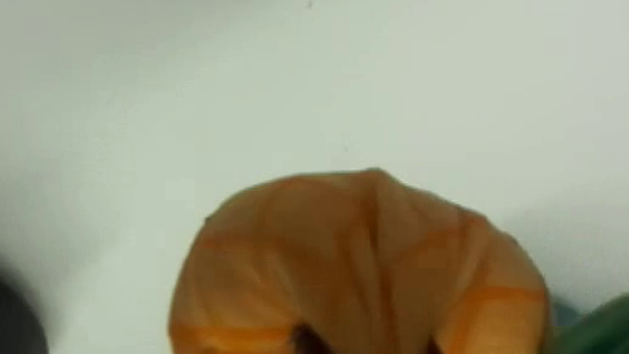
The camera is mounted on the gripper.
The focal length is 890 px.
The surface at [353, 103] or the surface at [402, 264]: which one is nearer the camera?
Answer:
the surface at [402, 264]
Estimate how far from the lens the surface at [508, 119] is. Use centimetres.
Answer:
40.8 cm
Where along the depth axis is the surface at [401, 90], counting from the camera, in centimetres?
Answer:
40.0 cm
Who's farther from the camera here, the surface at [121, 17] or the surface at [84, 317]?
Answer:
the surface at [84, 317]
